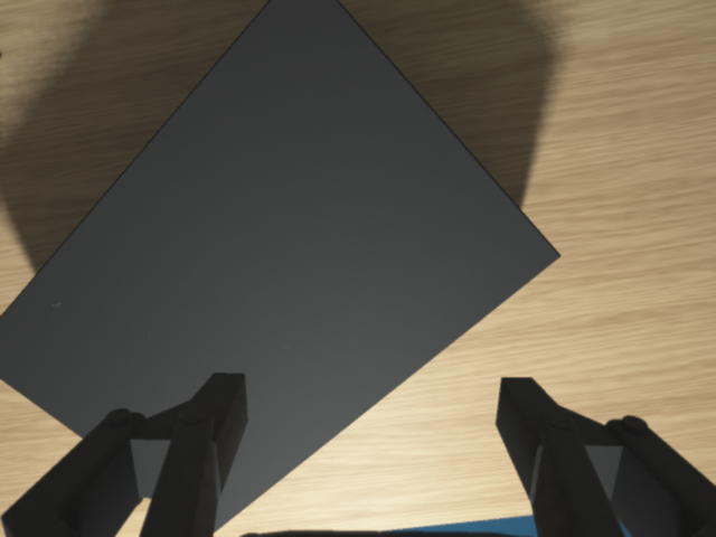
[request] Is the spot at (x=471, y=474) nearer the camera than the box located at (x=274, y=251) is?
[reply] no
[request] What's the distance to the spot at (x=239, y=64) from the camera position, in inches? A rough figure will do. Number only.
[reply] 7
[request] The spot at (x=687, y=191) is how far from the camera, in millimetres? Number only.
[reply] 239
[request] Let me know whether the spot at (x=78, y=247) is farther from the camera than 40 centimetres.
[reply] no
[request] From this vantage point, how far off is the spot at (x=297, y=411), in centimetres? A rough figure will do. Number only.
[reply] 22
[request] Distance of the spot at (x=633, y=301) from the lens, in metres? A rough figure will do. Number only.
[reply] 0.26
